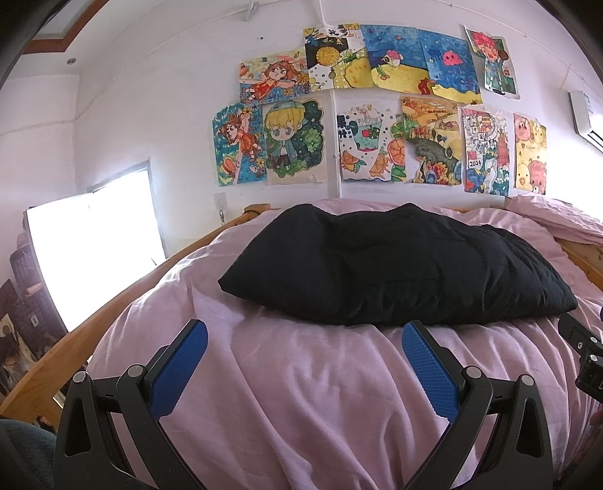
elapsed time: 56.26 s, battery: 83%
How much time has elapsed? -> 56.26 s
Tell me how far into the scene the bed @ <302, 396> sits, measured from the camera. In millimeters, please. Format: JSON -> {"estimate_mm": 163}
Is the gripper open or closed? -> It is open.
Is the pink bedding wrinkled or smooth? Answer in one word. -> Wrinkled
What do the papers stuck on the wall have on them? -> They have colorful cartoon-style drawings on them.
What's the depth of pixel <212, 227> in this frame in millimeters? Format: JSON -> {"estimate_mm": 1116}
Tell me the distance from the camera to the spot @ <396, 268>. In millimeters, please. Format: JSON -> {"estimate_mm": 241}
